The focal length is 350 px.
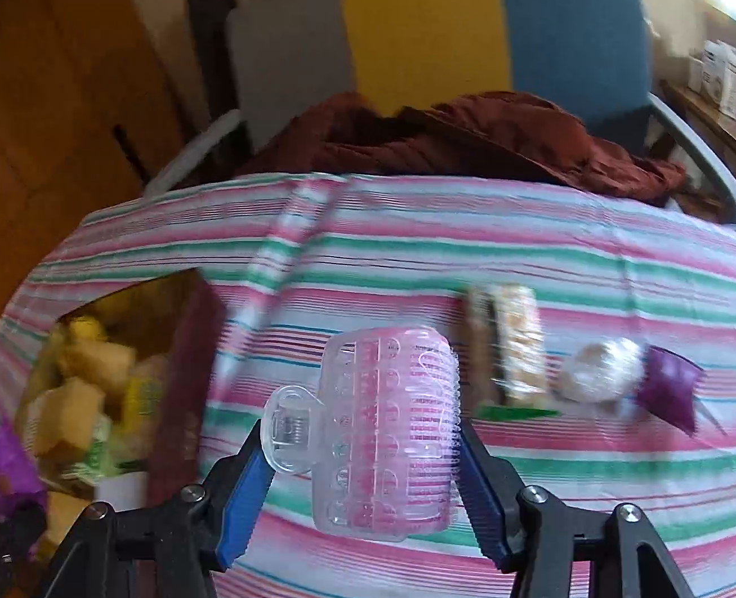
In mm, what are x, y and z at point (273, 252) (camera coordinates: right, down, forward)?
(-96, -49, 343)

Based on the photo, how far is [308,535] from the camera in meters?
0.166

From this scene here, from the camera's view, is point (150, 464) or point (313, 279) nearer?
point (150, 464)

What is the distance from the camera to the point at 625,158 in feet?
1.366

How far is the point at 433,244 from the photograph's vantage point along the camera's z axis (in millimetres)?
301

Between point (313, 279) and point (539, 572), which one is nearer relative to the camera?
point (539, 572)

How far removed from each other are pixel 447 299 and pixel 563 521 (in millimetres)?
209

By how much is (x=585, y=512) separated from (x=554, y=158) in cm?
45.0

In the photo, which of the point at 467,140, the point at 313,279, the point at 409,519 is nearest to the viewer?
the point at 409,519

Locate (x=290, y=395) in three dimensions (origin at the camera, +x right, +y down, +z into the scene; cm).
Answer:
(-2.5, 3.1, 10.6)

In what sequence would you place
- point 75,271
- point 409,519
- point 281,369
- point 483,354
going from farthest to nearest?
point 75,271 → point 281,369 → point 483,354 → point 409,519

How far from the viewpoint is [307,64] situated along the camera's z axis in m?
0.751

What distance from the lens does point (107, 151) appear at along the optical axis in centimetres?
87.7

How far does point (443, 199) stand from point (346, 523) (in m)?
0.317

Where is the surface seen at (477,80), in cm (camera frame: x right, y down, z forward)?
(25.7, -52.2, 66.7)

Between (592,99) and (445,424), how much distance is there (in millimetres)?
874

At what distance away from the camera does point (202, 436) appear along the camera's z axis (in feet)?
0.715

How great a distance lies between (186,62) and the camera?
101.0 centimetres

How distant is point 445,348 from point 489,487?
0.154 ft

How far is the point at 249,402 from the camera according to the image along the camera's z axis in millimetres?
232

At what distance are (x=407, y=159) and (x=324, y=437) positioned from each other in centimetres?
42.0

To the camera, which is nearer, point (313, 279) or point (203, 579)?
point (203, 579)

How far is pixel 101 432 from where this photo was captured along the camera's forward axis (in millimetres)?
221
